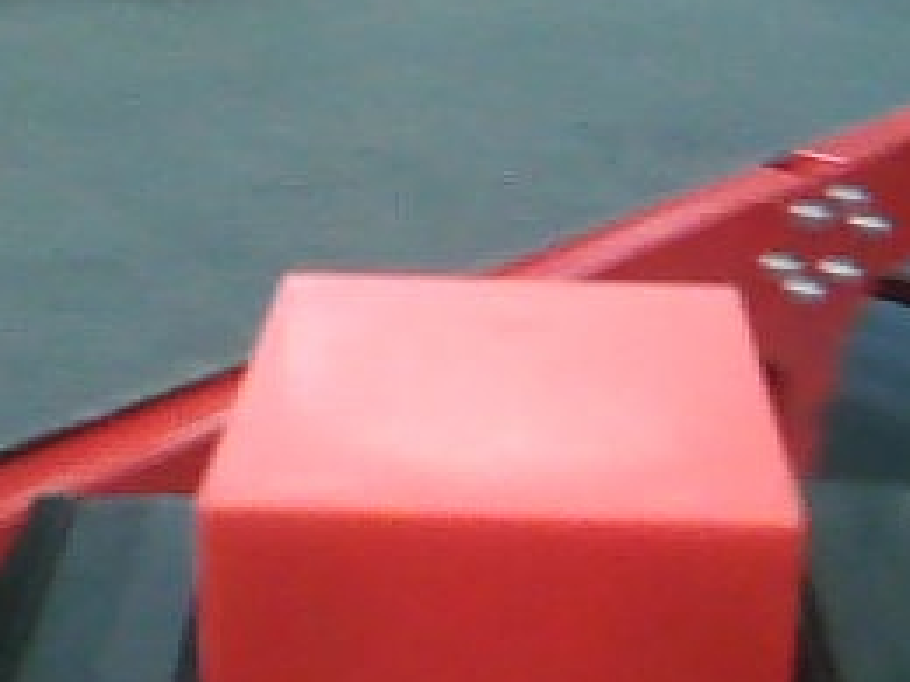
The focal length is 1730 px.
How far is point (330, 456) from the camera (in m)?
0.10
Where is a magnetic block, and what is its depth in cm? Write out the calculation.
Pixel: (502, 631)
Opposite edges: (197, 644), (791, 663)
Size in the image = sqrt((791 - 197)**2 + (663 - 644)**2) = 594 px
Real size ~ 3.4 cm
Distance = focal length * real size / size in the image = 1730 * 3.4 / 594 = 9.9 cm
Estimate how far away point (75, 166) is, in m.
1.02
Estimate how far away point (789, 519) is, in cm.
10.0
